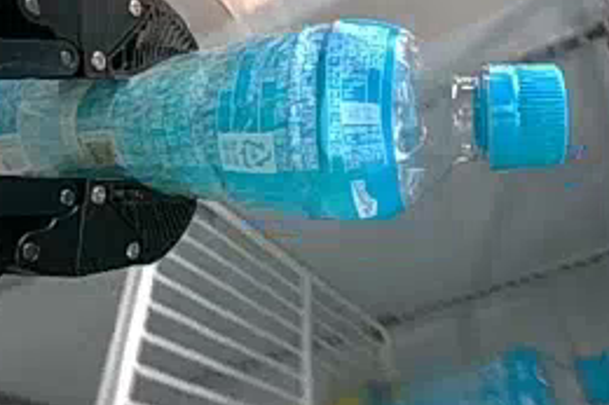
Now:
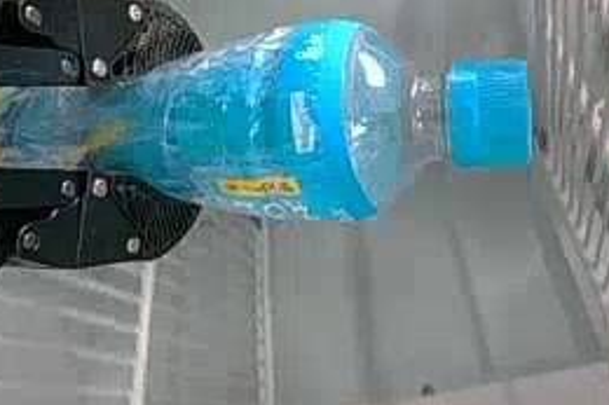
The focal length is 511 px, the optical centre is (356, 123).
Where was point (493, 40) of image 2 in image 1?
[596, 171]
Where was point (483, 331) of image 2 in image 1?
out of view
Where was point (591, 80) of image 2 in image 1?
out of view
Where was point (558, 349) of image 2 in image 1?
out of view
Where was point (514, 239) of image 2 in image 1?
out of view
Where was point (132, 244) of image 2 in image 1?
on the gripper
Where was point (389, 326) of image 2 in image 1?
out of view
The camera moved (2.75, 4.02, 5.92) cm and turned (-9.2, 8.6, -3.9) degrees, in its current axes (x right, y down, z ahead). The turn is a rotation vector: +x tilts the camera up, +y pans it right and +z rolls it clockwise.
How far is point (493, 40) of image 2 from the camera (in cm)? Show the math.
Same point in image 1: (596, 171)
Lens distortion: small
Corrected for the turn = (596, 171) rotated by (9.2, -8.6, 3.9) degrees = (506, 101)
Disparity in y = 101 - 40 = 61 px
Pixels from centre = 101 - 123 = -22 px
Depth = (focal length * move down - pixels from centre * move ahead) / disparity = (511 * 4.02 - (-22) * 5.92) / 61 = (2054.22 - (-130.24)) / 61 = 2184.46 / 61 = 35.8 cm
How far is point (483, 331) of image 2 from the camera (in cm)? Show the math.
Same point in image 1: out of view, so can't triangulate
Depth ~ 42.4 cm
